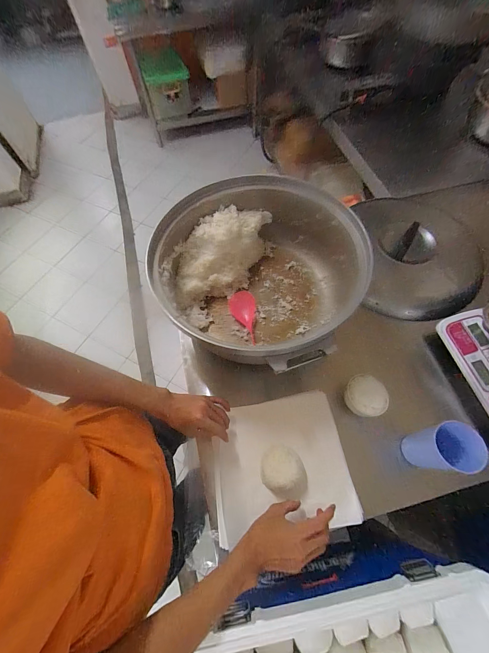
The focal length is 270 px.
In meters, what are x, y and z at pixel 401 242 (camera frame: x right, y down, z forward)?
(0.430, -0.231, 0.742)

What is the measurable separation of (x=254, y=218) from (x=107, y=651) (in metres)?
0.806

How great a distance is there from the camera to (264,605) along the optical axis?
1.394 feet

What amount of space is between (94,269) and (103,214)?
0.501m

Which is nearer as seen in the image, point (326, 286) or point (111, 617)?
point (111, 617)

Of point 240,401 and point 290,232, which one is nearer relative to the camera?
point 240,401

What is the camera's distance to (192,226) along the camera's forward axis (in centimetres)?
69.6

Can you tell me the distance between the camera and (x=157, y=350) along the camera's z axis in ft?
5.499

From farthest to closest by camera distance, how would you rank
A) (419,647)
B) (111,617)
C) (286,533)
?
(419,647) > (286,533) > (111,617)

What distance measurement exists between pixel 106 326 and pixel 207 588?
1607 mm

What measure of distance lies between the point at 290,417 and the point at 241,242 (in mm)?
442

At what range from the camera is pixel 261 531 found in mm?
449

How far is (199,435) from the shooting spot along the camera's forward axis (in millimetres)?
555

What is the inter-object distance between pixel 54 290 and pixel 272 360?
207.9cm

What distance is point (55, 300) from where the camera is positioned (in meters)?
1.962

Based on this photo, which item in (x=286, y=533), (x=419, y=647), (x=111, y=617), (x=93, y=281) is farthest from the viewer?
(x=93, y=281)

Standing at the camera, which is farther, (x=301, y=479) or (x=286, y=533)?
(x=301, y=479)

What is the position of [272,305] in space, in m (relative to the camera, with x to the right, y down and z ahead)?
(0.074, -0.055, 0.722)

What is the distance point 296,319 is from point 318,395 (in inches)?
7.66

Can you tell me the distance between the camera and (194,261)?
0.703m

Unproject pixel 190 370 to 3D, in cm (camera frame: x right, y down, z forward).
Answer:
(-13.3, 11.0, 67.2)

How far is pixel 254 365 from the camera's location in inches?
24.91

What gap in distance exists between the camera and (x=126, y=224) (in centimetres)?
209.7
